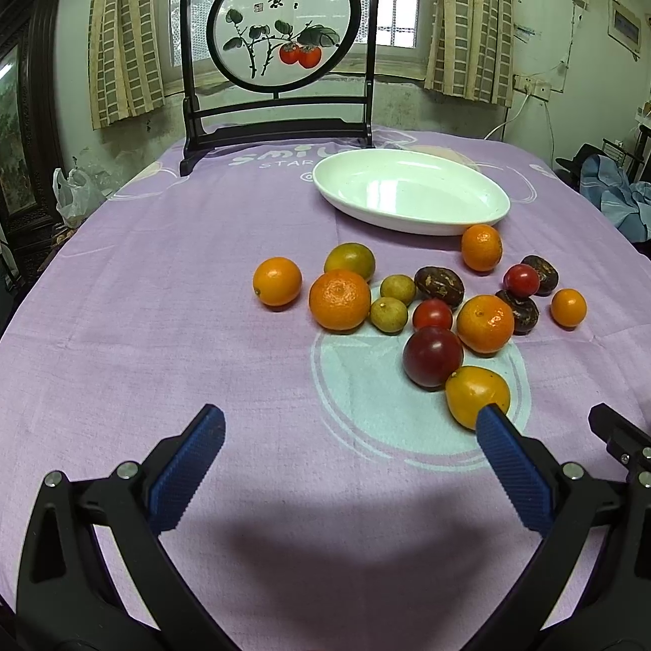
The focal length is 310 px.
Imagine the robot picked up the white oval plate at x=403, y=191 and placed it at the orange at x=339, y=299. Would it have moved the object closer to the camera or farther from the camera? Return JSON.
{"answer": "closer"}
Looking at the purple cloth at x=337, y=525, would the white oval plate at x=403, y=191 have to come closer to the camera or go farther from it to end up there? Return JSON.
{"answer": "closer"}
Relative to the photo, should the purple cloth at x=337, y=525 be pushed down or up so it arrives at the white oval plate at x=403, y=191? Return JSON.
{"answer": "up"}
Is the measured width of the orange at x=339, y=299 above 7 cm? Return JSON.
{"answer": false}
